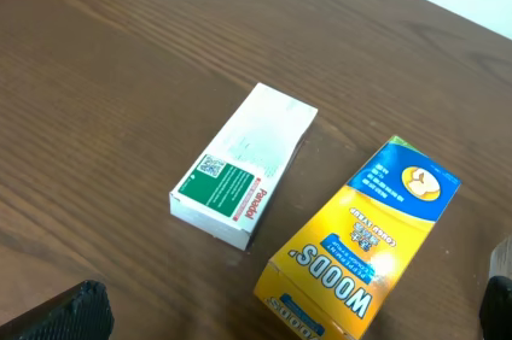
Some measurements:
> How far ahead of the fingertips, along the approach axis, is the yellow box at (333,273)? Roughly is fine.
8 centimetres forward.
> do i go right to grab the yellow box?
yes
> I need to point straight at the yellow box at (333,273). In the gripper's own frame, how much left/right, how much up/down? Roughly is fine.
2 centimetres right, 7 centimetres down.
